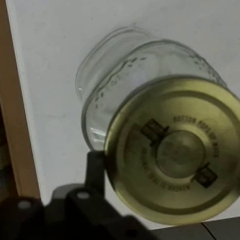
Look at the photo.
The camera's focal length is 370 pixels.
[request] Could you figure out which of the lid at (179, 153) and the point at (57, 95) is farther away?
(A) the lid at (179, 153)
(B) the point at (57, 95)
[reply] B
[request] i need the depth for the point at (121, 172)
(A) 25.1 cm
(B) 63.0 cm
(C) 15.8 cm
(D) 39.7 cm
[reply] C
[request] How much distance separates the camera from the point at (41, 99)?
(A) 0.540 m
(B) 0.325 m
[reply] B
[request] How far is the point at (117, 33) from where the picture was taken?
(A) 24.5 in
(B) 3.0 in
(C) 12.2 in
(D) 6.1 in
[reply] C
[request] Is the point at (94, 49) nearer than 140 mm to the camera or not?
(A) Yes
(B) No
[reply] B
